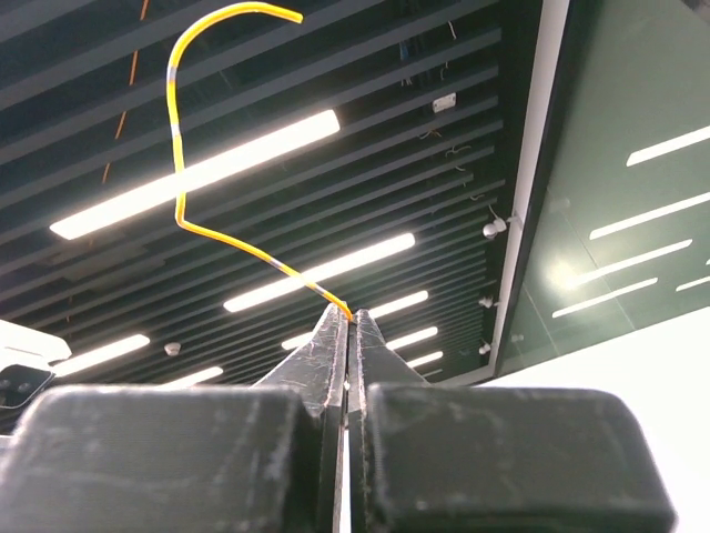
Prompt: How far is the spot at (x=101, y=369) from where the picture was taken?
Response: 3.09 m.

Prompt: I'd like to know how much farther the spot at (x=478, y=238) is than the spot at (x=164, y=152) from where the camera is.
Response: 1.20 m.

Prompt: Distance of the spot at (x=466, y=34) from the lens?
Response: 1.48 m.

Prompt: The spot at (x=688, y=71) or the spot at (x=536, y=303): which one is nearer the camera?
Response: The spot at (x=688, y=71).

